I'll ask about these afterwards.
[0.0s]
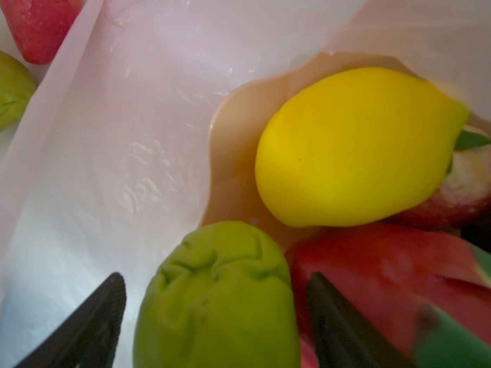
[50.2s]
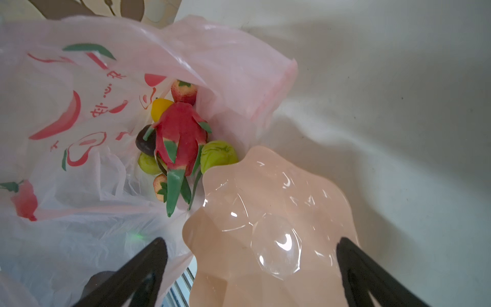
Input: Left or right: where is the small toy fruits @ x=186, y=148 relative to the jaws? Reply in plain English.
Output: Left, no doubt.
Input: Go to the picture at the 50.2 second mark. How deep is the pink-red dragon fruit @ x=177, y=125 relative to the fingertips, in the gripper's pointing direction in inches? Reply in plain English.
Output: 8.9 inches in the pointing direction.
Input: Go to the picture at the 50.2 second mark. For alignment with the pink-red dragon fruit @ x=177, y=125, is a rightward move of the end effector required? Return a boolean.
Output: False
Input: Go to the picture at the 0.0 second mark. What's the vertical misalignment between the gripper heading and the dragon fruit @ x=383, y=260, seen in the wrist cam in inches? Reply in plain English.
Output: Approximately 0.3 inches up.
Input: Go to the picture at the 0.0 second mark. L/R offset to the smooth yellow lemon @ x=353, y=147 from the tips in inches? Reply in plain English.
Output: Approximately 2.3 inches right.
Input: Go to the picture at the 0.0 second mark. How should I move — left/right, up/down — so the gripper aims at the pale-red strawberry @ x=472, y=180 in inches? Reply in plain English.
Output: Move 4.7 inches right and 1.1 inches up to align with the pale-red strawberry @ x=472, y=180.
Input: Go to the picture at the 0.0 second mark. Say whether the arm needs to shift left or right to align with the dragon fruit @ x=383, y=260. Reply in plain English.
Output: Right, judging by the image.
